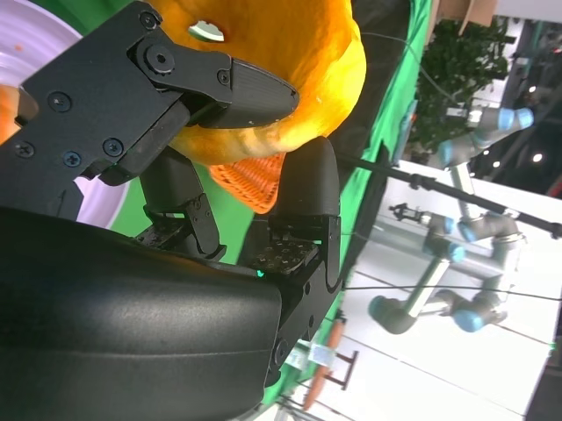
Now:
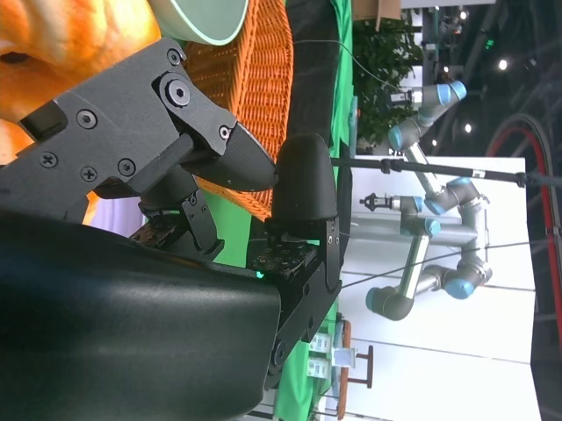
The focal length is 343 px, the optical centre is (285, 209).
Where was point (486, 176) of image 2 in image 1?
[518, 218]
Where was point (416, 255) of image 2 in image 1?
[430, 277]
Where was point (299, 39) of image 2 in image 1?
[365, 31]
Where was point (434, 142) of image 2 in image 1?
[496, 164]
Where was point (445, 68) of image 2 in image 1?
[531, 88]
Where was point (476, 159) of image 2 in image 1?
[530, 194]
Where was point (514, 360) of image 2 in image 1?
[508, 408]
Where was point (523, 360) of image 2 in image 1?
[517, 410]
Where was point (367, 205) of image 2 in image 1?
[395, 213]
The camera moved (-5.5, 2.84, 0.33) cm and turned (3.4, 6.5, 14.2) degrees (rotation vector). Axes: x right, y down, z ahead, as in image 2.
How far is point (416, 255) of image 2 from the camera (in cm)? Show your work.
Match in image 1: (430, 277)
Lens distortion: small
Without the rotation = (430, 277) rotated by (-3.4, -6.5, -14.2) degrees = (402, 263)
Disparity in x = 402 - 416 = -14 px
Pixels from centre = 402 - 285 = 117 px
Depth = (focal length * move right - pixels from centre * move ahead) / disparity = (343 * (-5.5) - 117 * 0.33) / (-14) = (-1886.5 - 38.61) / (-14) = -1925.11 / (-14) = 137.5 cm
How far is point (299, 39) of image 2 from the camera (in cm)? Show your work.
Match in image 1: (365, 31)
Lens distortion: small
Without the rotation = (365, 31) rotated by (-3.4, -6.5, -14.2) degrees = (282, 49)
Disparity in x = 282 - 299 = -17 px
Pixels from centre = 282 - 285 = -3 px
Depth = (focal length * move right - pixels from centre * move ahead) / disparity = (343 * (-5.5) - (-3) * 0.33) / (-17) = (-1886.5 - (-0.99)) / (-17) = -1885.51 / (-17) = 110.9 cm
